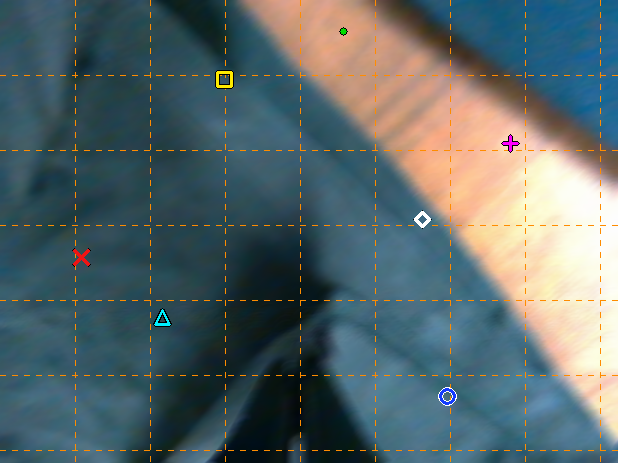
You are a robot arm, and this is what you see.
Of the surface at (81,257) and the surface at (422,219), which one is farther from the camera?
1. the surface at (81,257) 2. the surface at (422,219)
1. the surface at (81,257)
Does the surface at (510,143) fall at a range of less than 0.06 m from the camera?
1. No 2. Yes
1. No
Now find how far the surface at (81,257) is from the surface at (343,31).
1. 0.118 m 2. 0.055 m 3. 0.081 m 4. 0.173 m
1. 0.118 m
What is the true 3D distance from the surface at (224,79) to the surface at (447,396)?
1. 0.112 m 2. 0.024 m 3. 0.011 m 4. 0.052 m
1. 0.112 m
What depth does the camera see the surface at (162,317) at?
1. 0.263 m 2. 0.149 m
2. 0.149 m
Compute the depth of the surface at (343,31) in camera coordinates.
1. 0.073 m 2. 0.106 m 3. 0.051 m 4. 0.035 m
2. 0.106 m
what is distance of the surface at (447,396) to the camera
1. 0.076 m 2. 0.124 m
2. 0.124 m
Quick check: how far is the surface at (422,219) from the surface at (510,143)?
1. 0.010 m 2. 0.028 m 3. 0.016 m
2. 0.028 m
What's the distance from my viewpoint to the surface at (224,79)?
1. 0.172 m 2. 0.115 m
2. 0.115 m
